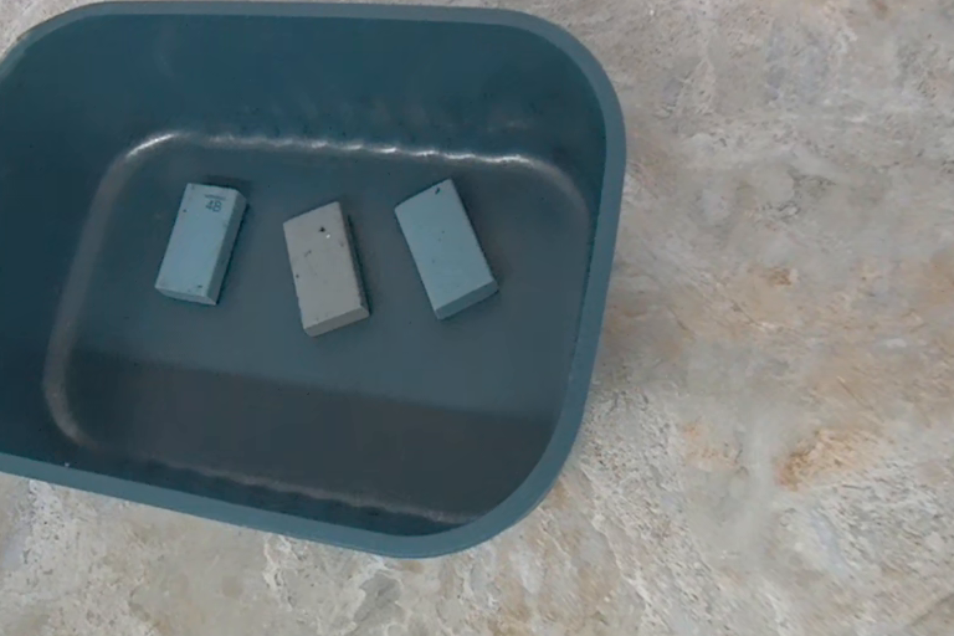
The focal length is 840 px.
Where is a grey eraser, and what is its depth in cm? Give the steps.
Position in the image: (435, 222)
Opposite edges: (420, 192), (469, 307)
Size in pixels = sqrt((469 - 420)^2 + (307 - 192)^2) = 125 px
True size ≈ 4.7 cm
Distance = focal length * true size / size in pixels = 840 * 4.7 / 125 = 31.6 cm
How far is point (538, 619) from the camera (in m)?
0.284
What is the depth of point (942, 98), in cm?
29.4
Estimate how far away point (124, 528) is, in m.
0.329
